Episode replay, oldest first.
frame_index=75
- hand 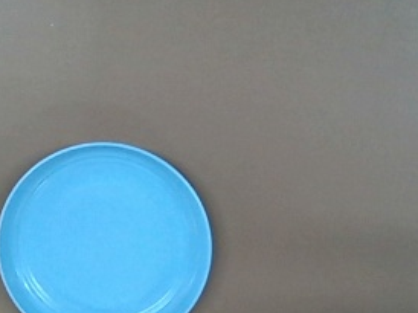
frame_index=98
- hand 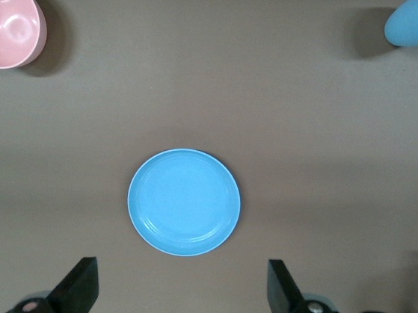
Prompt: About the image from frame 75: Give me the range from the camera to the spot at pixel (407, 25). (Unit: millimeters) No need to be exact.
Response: Approximately 555 millimeters

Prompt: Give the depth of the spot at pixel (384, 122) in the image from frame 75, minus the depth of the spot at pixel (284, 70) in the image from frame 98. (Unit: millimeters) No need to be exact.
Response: 83 millimeters

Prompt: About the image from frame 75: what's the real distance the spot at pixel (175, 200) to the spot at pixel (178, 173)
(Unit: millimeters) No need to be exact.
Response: Approximately 30 millimeters

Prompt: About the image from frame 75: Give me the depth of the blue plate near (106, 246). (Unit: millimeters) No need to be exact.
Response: Approximately 551 millimeters

